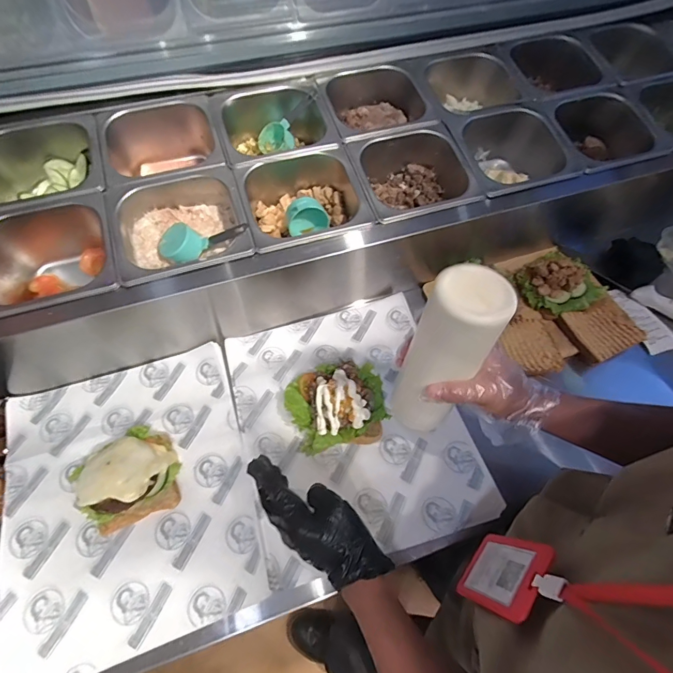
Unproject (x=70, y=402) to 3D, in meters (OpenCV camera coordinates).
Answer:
(-0.386, 0.096, 0.570)

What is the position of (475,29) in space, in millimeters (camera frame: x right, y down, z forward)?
(252, -556, 712)

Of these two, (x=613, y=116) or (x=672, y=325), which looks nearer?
(x=672, y=325)

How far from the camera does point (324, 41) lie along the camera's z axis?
0.68 meters

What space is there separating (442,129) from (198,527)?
0.68 m

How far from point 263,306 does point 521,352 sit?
0.41 metres

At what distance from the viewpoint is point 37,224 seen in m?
0.55

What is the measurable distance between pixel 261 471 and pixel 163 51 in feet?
2.18

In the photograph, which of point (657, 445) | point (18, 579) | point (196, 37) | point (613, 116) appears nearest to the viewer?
point (657, 445)

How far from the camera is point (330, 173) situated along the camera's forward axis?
628 mm

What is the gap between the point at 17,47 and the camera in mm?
631

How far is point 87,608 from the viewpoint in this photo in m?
0.45

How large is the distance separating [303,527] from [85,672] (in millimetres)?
289

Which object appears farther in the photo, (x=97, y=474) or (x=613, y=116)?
(x=613, y=116)

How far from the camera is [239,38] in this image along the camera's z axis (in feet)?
2.12

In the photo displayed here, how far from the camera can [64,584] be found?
1.512ft

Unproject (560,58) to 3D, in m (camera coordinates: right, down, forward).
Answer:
(0.438, -0.545, 0.771)

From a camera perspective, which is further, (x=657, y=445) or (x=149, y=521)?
(x=149, y=521)

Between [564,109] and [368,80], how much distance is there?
353mm

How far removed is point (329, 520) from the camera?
1.292 ft

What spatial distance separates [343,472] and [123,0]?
32.06 inches

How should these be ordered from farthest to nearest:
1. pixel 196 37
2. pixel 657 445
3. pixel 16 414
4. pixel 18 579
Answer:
pixel 196 37 > pixel 16 414 > pixel 18 579 > pixel 657 445

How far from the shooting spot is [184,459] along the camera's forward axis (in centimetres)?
53.4
